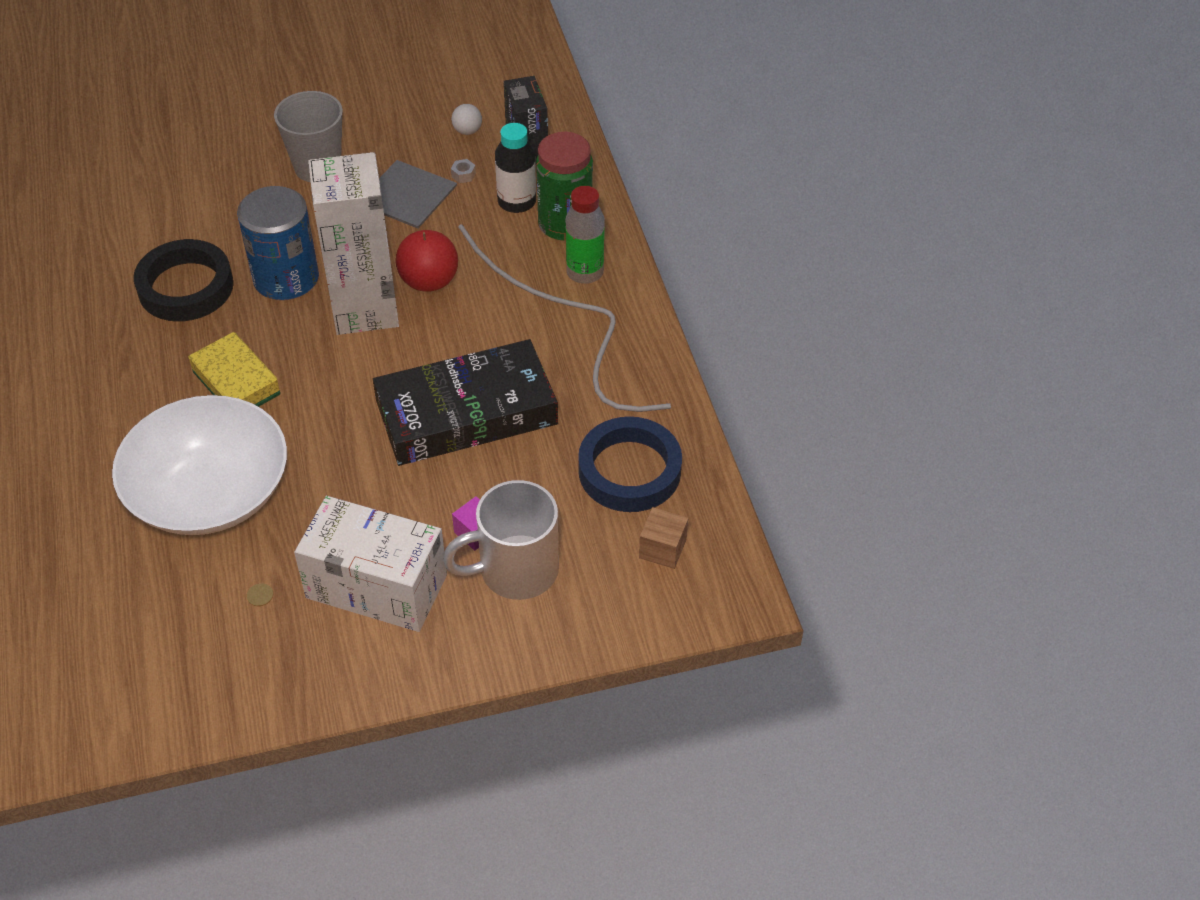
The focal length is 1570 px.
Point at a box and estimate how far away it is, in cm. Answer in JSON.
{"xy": [372, 563], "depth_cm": 143.6}
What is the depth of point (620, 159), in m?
3.12
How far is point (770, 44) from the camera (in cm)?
335.6
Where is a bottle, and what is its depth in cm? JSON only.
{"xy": [515, 170], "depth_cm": 179.3}
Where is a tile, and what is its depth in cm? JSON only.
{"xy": [412, 193], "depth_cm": 185.8}
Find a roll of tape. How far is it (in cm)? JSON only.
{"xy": [622, 493], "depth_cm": 155.6}
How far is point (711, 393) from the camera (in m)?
2.74
